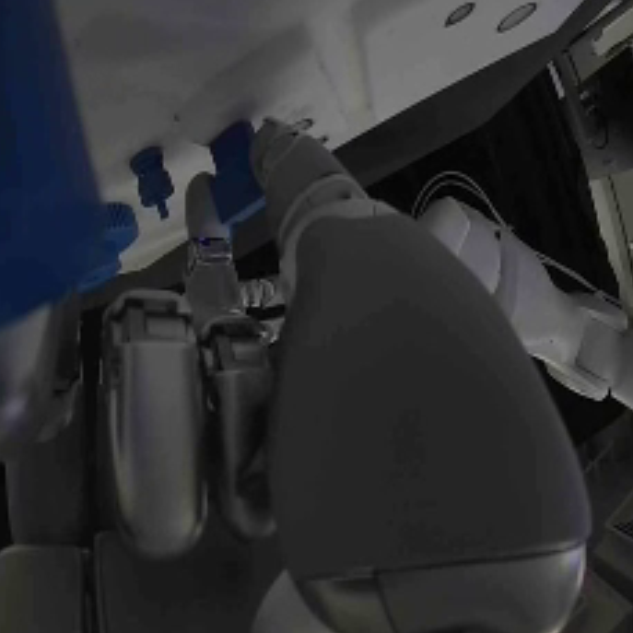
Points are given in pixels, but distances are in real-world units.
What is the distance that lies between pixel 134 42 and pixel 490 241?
36.6cm

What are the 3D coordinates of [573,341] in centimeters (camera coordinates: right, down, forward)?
(35.0, 3.4, 44.1)

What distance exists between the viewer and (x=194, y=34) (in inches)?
3.17

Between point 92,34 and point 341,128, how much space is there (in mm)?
160

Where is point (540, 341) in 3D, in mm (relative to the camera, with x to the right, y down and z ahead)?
(285, 30, 427)

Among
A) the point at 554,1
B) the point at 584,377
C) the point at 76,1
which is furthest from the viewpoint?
the point at 584,377

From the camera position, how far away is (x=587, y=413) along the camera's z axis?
4.116ft

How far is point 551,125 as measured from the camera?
1146 mm

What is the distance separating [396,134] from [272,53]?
26.2cm

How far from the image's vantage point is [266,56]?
104 millimetres

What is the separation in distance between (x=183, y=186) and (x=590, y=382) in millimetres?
546

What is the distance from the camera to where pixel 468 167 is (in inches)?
47.96

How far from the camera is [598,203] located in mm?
2350

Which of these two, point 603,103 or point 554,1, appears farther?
point 603,103

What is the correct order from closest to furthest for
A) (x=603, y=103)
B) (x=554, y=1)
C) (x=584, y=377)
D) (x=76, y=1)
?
(x=76, y=1)
(x=554, y=1)
(x=584, y=377)
(x=603, y=103)

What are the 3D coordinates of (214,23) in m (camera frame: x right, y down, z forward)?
(-0.026, -0.060, 0.080)

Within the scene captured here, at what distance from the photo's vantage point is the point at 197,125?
11.4 centimetres

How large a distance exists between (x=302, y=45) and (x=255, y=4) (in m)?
0.028

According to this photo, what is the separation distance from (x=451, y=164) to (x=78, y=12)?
1.326m

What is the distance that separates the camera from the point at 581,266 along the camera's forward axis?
1.158 meters

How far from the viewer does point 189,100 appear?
0.109 metres

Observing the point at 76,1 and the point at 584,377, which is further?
the point at 584,377
